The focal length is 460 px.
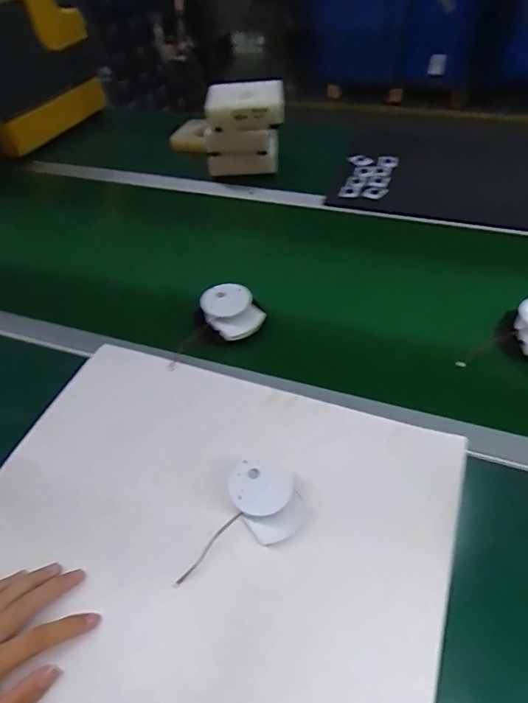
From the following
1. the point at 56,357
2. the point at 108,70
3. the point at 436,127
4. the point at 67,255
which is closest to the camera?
the point at 56,357

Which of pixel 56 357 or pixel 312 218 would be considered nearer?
pixel 56 357

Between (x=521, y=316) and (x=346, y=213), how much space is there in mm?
383

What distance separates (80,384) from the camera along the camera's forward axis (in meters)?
0.593

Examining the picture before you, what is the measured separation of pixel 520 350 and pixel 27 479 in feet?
2.001

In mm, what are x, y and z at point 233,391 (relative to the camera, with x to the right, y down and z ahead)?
(-38, 50, 575)

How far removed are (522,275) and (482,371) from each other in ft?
0.911

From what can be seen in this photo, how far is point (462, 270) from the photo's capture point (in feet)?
2.610

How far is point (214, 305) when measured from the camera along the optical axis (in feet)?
2.046

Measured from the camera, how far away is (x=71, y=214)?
1103 millimetres

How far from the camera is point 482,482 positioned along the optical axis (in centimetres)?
46.6

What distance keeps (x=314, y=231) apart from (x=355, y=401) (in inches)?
16.89

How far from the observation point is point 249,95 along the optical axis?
84.6 cm

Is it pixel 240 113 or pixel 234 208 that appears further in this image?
pixel 234 208

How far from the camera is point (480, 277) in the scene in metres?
0.785

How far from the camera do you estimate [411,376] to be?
59.3 cm

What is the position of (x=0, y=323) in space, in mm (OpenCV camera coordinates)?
(-397, -43, 693)

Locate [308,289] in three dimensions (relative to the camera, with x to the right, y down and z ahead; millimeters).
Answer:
(89, -123, 920)

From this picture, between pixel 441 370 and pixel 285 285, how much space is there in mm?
430

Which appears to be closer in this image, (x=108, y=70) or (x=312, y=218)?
(x=312, y=218)

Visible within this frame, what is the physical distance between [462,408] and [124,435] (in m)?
0.428

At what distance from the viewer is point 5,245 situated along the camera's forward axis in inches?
50.25

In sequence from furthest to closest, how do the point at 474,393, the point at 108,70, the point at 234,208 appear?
the point at 108,70 → the point at 234,208 → the point at 474,393
